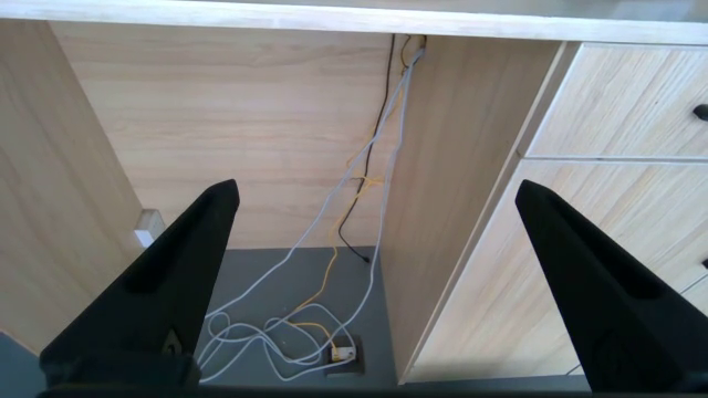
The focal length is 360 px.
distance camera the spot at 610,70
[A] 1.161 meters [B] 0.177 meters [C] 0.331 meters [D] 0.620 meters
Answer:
[C] 0.331 meters
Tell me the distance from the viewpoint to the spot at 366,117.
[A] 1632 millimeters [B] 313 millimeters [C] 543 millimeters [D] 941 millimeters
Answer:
[D] 941 millimeters
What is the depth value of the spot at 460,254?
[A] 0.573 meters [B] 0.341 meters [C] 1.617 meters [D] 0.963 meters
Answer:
[A] 0.573 meters
